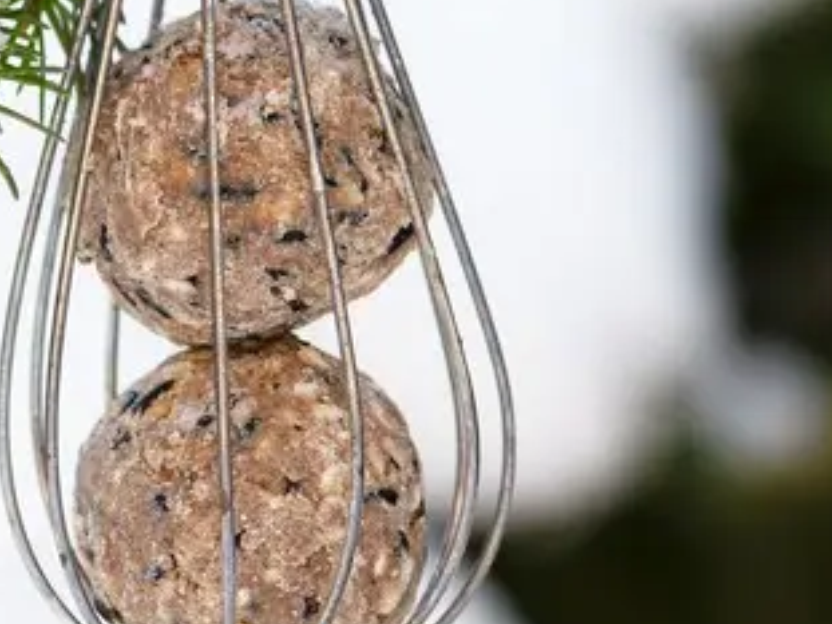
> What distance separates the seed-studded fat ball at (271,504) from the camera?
28.5 in from the camera.
